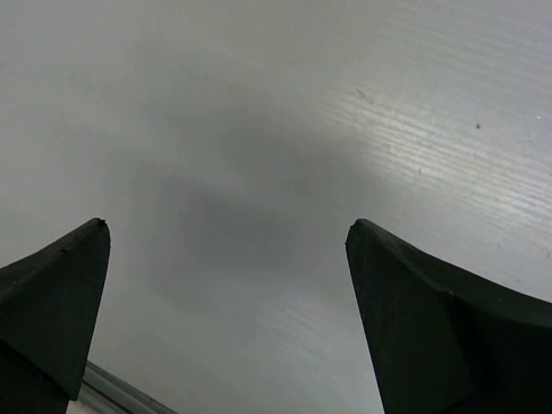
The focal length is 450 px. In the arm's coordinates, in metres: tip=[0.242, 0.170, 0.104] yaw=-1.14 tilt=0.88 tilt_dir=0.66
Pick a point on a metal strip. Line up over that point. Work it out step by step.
Metal strip: at (130, 410)
Going straight down, the gripper lands at: (283, 198)
Error right in the image ≈ -0.104 m
Error up in the image ≈ -0.144 m
Image right, in the arm's axes = (cos(yaw), sin(yaw)) = (cos(-1.14), sin(-1.14)) = (0.418, -0.909)
Image up, in the arm's axes = (-sin(yaw), cos(yaw)) = (0.909, 0.418)
Move = error right · image right + error up · image up = -0.104 · (0.418, -0.909) + (-0.144) · (0.909, 0.418) = (-0.174, 0.034) m
Target = tip + move = (0.242, 0.170) + (-0.174, 0.034) = (0.068, 0.204) m
Length of the move = √((-0.174)² + 0.034²) = 0.177 m
Lined up before moving (within 0.02 m)? 0.177 ≥ 0.02, so no
